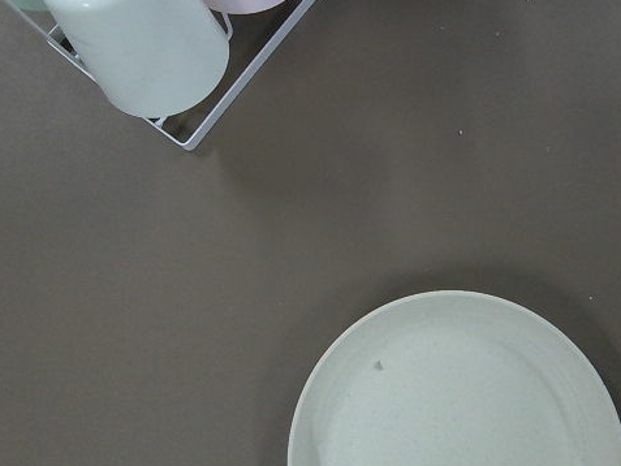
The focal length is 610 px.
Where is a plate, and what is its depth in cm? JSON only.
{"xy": [453, 397], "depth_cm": 38.4}
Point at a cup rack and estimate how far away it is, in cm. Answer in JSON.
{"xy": [262, 30], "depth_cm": 43.7}
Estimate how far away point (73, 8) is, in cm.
26.9
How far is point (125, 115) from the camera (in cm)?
42.9
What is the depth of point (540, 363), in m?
0.379
